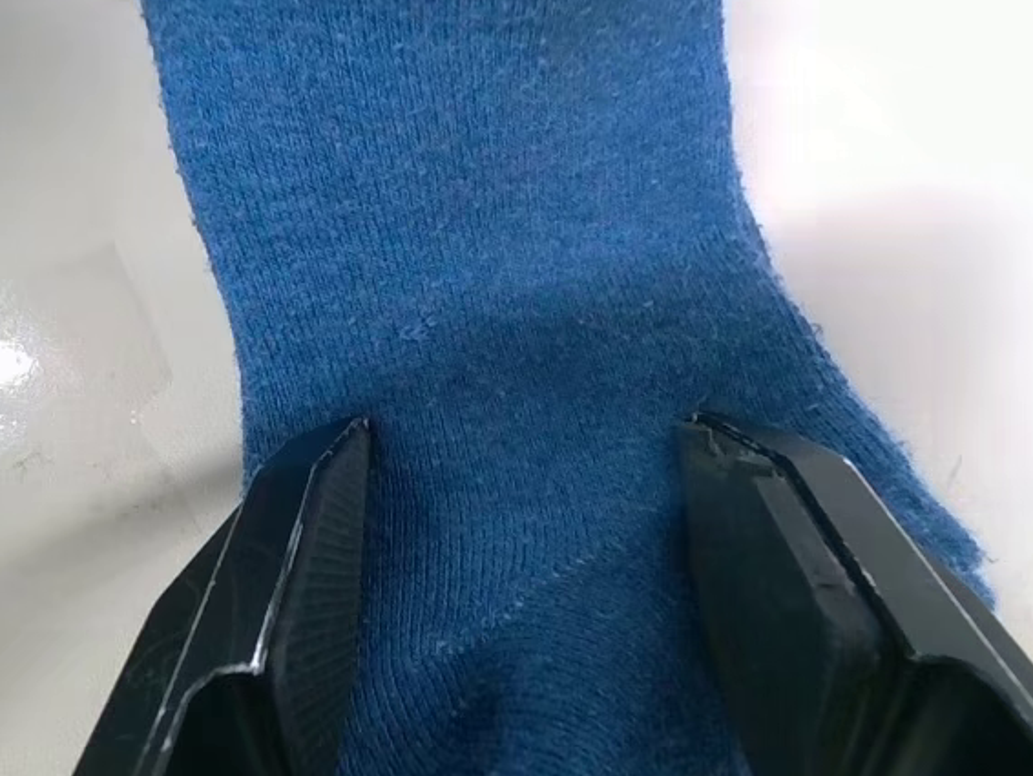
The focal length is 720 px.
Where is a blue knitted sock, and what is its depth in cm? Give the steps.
Position in the image: (451, 139)
Edges: (245, 419), (772, 272)
Span in pixels = sqrt((772 - 245)**2 + (419 - 272)**2) = 547 px
True span ~ 7.8 cm
Depth = focal length * true span / span in pixels = 720 * 7.8 / 547 = 10.3 cm
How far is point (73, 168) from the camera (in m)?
0.117
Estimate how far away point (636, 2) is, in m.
0.102
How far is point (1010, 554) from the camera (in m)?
0.091
